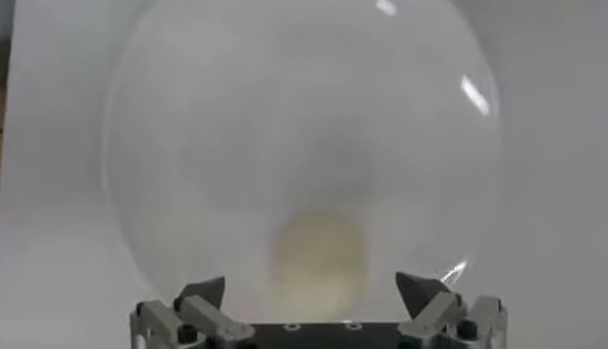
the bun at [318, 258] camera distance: 33.7 cm
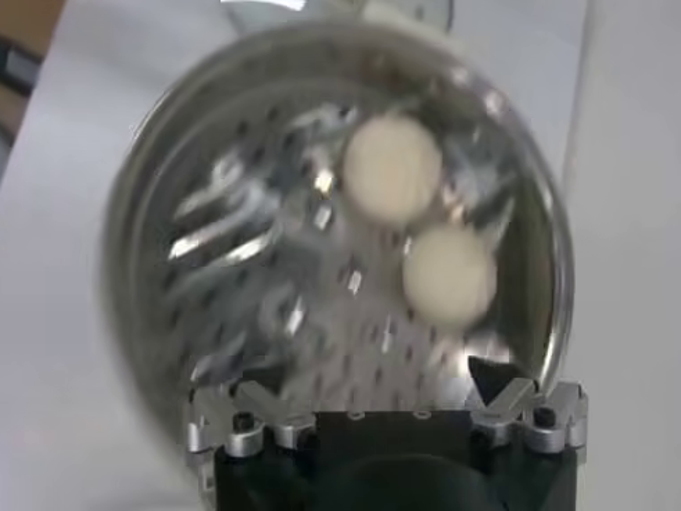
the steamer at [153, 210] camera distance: 27.3 cm
